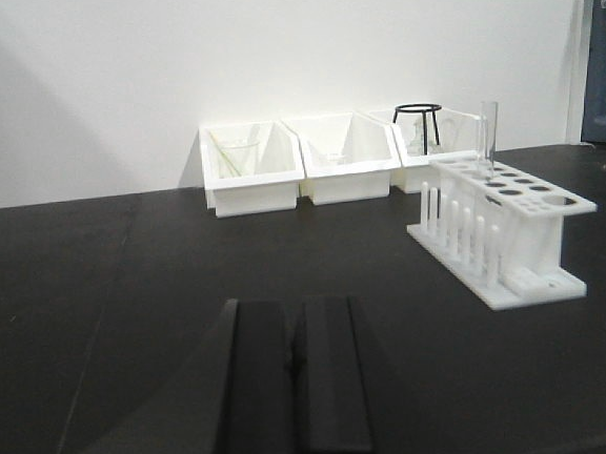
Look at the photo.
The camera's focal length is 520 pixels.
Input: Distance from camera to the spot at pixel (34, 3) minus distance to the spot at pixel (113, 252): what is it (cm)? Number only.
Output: 13.0
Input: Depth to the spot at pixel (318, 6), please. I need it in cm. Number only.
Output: 93.2
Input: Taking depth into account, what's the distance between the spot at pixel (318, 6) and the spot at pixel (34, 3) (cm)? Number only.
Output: 48.2
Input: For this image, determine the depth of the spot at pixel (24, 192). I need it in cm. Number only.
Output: 93.3
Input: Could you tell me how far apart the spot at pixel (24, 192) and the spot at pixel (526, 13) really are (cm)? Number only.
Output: 101.5
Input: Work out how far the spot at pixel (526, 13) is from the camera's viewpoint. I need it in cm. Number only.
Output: 102.1
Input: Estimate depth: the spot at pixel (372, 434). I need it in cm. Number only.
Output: 7.6
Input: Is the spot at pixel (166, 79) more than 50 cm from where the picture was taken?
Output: yes
